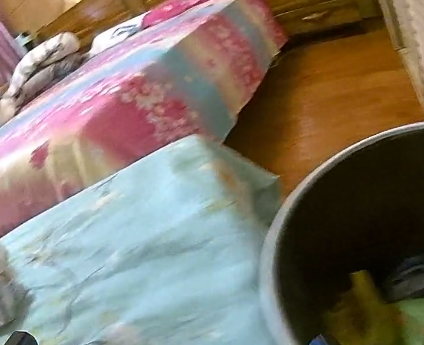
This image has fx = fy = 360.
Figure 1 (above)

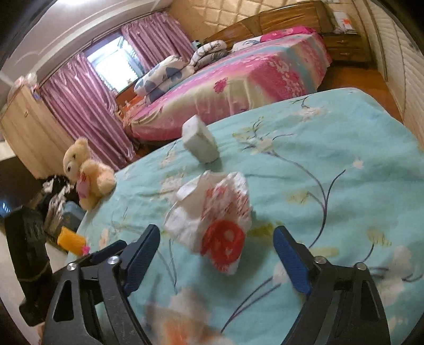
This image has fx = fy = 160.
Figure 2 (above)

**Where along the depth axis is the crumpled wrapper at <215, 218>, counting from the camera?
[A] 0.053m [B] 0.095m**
[B]

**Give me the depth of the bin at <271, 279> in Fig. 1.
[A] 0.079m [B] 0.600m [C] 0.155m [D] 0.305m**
[C]

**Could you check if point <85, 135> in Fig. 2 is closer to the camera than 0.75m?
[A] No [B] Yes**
[A]

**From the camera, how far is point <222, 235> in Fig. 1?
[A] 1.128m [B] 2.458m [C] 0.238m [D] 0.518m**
[C]

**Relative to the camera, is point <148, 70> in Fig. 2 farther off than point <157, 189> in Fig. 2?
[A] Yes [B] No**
[A]

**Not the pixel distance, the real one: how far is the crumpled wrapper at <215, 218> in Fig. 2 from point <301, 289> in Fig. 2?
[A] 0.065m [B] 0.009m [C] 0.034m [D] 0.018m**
[A]

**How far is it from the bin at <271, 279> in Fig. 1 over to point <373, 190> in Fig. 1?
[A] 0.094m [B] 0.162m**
[A]

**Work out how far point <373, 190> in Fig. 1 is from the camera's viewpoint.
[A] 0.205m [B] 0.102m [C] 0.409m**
[A]

